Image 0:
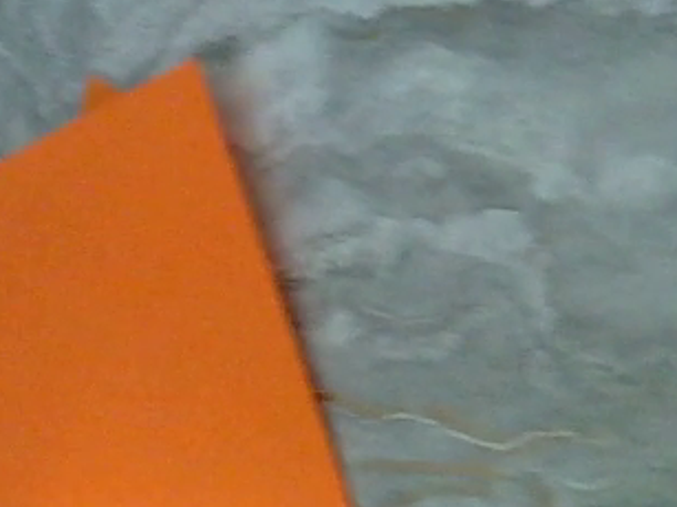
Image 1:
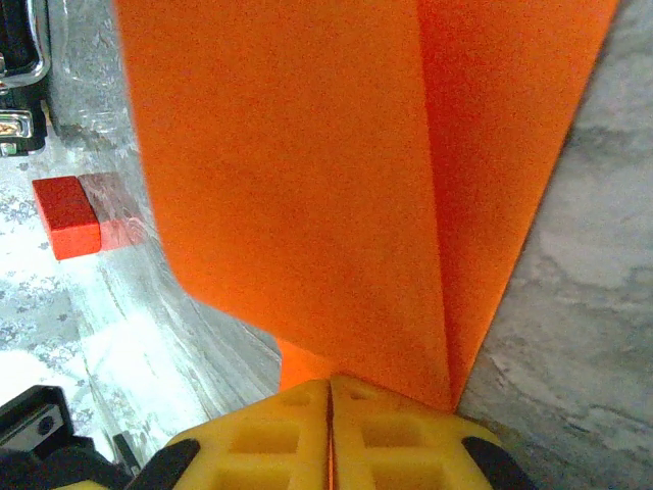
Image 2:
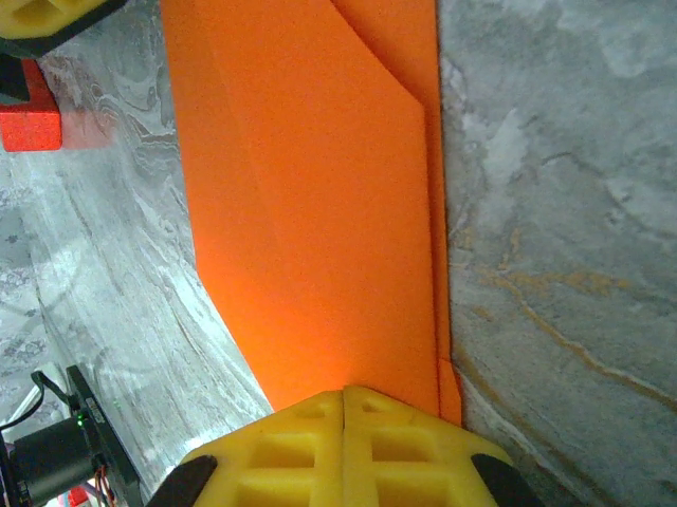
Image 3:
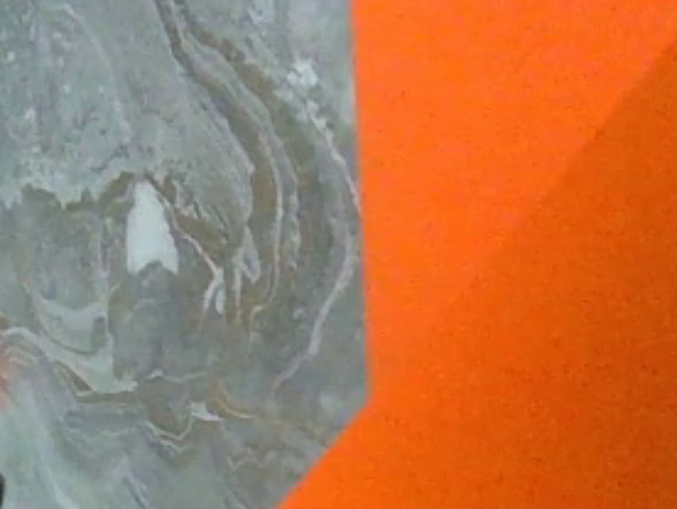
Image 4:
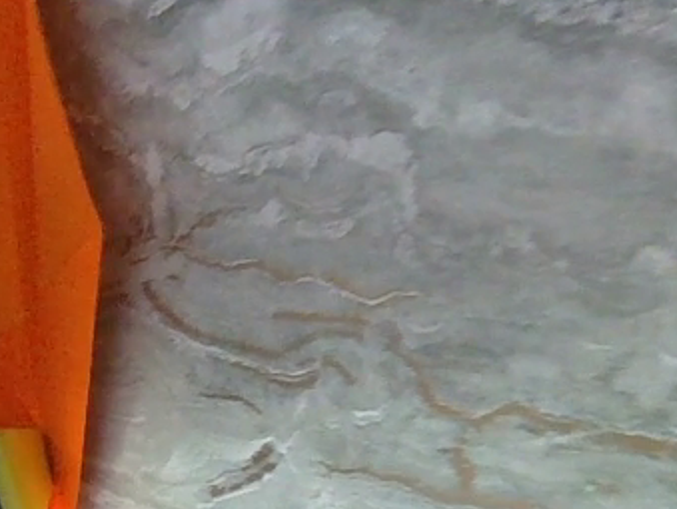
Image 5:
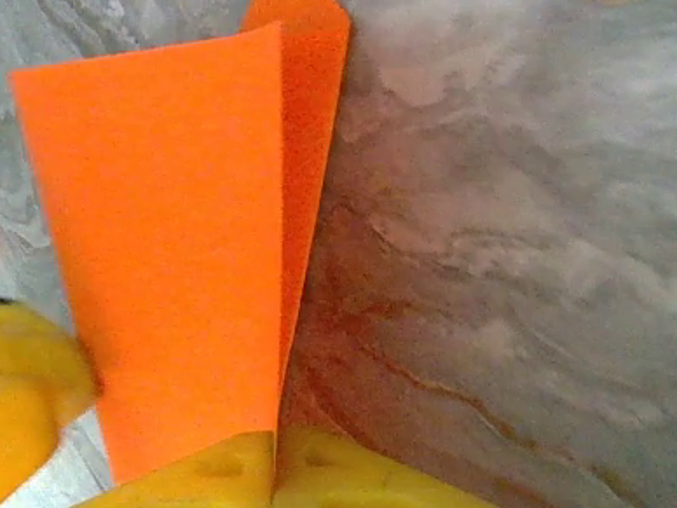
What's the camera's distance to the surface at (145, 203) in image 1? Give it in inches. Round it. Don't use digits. seven inches
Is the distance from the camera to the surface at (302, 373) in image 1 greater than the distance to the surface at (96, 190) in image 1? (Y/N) N
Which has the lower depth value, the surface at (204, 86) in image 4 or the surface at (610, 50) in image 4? the surface at (610, 50) in image 4
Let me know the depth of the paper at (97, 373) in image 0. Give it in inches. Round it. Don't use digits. six inches
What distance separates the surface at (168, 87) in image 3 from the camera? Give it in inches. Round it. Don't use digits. seven inches
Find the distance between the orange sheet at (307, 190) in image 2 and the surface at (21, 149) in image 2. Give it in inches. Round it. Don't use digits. ten inches
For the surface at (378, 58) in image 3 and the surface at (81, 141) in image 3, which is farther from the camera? the surface at (81, 141) in image 3
